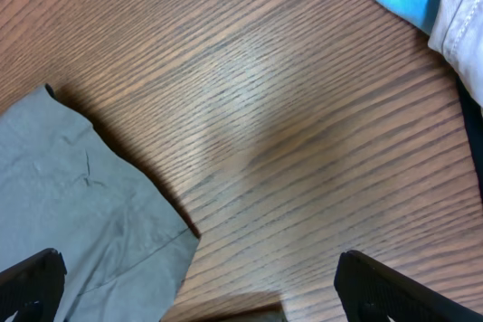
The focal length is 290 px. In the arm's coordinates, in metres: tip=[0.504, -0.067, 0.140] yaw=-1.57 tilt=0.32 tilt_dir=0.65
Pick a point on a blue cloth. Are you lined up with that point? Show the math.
Blue cloth: pixel (414, 14)
Spot straight below the gripper: (236, 171)
Offset right in the image: about 0.109 m
Offset up in the image: about 0.108 m
Image right, in the arm's axes = (cos(yaw), sin(yaw)) = (cos(-1.57), sin(-1.57)) = (0.001, -1.000)
Image up, in the arm's axes = (-sin(yaw), cos(yaw)) = (1.000, 0.001)
Move = offset right * image right + offset up * image up = 0.109 * (0.001, -1.000) + 0.108 * (1.000, 0.001) = (0.108, -0.109) m
Target = tip + move = (0.504, -0.067) + (0.108, -0.109) = (0.612, -0.176) m
Length of the move = sqrt(0.108^2 + (-0.109)^2) = 0.153 m
Lined up (within 0.02 m)? 0.153 >= 0.02, so no
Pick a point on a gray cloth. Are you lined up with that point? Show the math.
Gray cloth: pixel (36, 191)
Spot straight below the gripper: (236, 171)
Offset right in the image: about -0.185 m
Offset up in the image: about -0.029 m
Image right, in the arm's axes = (cos(yaw), sin(yaw)) = (cos(-1.57), sin(-1.57)) = (0.001, -1.000)
Image up, in the arm's axes = (-sin(yaw), cos(yaw)) = (1.000, 0.001)
Move = offset right * image right + offset up * image up = -0.185 * (0.001, -1.000) + (-0.029) * (1.000, 0.001) = (-0.029, 0.185) m
Target = tip + move = (0.504, -0.067) + (-0.029, 0.185) = (0.475, 0.118) m
Length of the move = sqrt((-0.029)^2 + 0.185^2) = 0.187 m
Lined up (within 0.02 m)? 0.187 >= 0.02, so no
